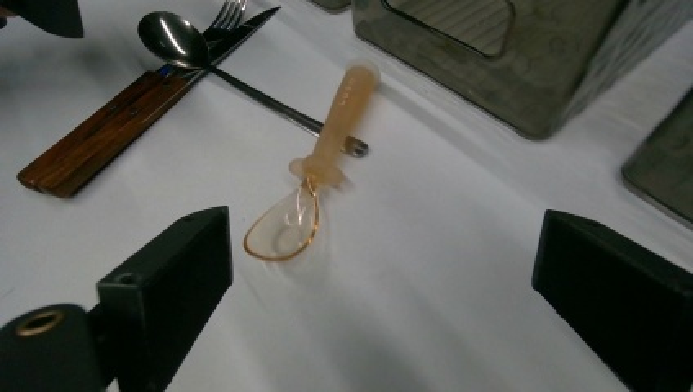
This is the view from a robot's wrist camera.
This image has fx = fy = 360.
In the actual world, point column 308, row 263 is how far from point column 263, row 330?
Roughly 3.1 cm in a straight line.
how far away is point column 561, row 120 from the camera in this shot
Roughly 16.9 cm from the viewpoint.
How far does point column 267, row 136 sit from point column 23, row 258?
Best guess: 13.0 cm.
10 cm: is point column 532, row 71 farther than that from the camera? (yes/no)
yes
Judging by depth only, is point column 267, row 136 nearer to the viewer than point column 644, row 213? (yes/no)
no
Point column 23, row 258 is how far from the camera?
Roughly 16.8 cm from the viewpoint.
